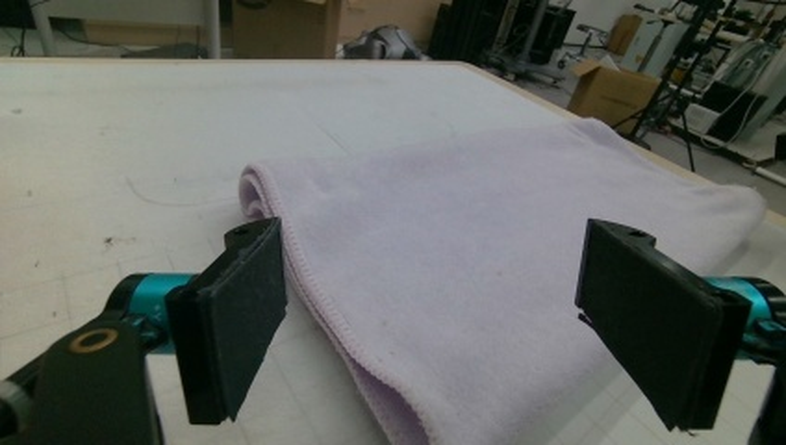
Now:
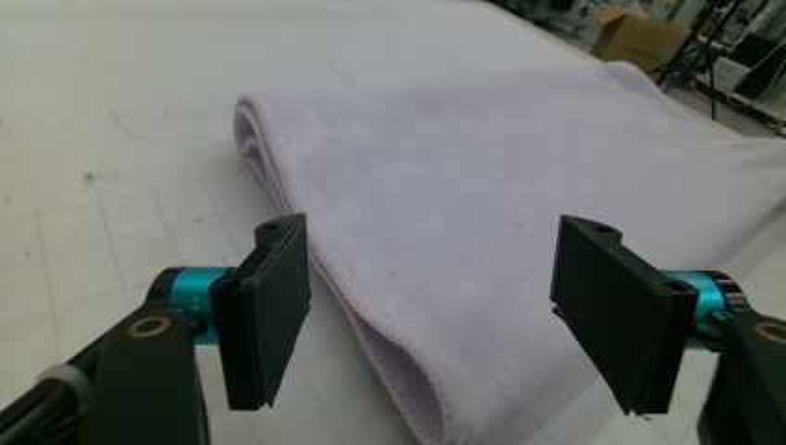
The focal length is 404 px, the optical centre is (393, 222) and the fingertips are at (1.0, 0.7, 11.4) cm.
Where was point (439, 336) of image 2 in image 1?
[428, 378]
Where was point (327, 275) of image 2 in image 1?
[326, 325]
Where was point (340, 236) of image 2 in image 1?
[337, 289]
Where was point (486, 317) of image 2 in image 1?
[470, 360]
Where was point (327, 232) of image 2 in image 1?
[325, 287]
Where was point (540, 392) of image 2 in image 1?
[519, 426]
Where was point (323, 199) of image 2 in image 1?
[321, 256]
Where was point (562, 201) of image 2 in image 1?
[539, 249]
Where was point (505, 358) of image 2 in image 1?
[487, 397]
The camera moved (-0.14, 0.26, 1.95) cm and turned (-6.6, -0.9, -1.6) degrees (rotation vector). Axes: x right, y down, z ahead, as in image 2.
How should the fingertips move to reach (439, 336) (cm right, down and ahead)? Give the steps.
Match in image 1: (428, 378)
Lens distortion: small
Without the rotation = (428, 378) rotated by (6.6, 0.9, 1.6) degrees = (429, 328)
Shift in x = 429 - 439 = -10 px
Pixels from centre = 429 - 393 = 36 px
Depth = (focal length * move right - pixels from centre * move ahead) / shift = (404 * (-0.14) - 36 * 1.95) / (-10) = (-56.56 - 70.2) / (-10) = -126.76 / (-10) = 12.7 cm
Right of the camera = (x - centre x) * depth / focal length = (439 - 393) * 12.7 / 404 = 1.4 cm
Down from the camera = (y - centre y) * depth / focal length = (336 - 222) * 12.7 / 404 = 3.6 cm
Offset = (right, down, depth) - fingertips = (1.4, 3.6, 12.7) - (1.0, 0.7, 11.4) = (0.4, 2.9, 1.3) cm
If I closed now, would that point be between the fingertips? no
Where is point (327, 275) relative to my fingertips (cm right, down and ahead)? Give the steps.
Match in image 1: (326, 325)
Lens distortion: small
Without the rotation = (326, 325) rotated by (6.6, 0.9, 1.6) degrees = (332, 275)
Shift in x = 332 - 327 = 5 px, too small to triangulate
Depth by eye ~ 14.1 cm
Right of the camera = (x - centre x) * depth / focal length = (327 - 393) * 14.1 / 404 = -2.3 cm
Down from the camera = (y - centre y) * depth / focal length = (275 - 222) * 14.1 / 404 = 1.8 cm
Offset = (right, down, depth) - fingertips = (-2.3, 1.8, 14.1) - (1.0, 0.7, 11.4) = (-3.3, 1.1, 2.7) cm
If I closed now, would that point be between the fingertips? no
